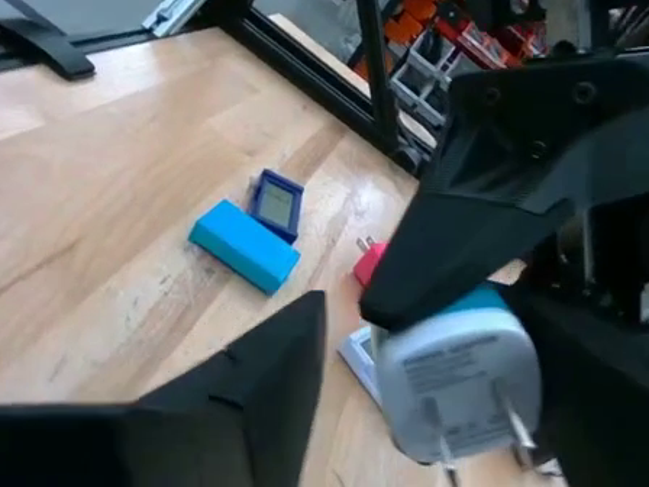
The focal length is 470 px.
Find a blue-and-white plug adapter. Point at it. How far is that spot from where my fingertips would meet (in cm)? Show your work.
Where the fingertips would meet: at (418, 307), depth ≈ 10.9 cm
Blue-and-white plug adapter: at (459, 373), depth ≈ 8.5 cm
Forward = object depth − fingertip depth = 8.5 − 10.9 = -2.4 cm
Right of the fingertips ≈ 0.5 cm
Down from the fingertips ≈ 0.8 cm
Straight-line distance = √(forward² + right² + down²) = √((-2.4)² + 0.5² + 0.8²) = 2.6 cm
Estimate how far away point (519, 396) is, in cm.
8.8
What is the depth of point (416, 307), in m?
0.087
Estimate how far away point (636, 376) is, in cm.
6.5
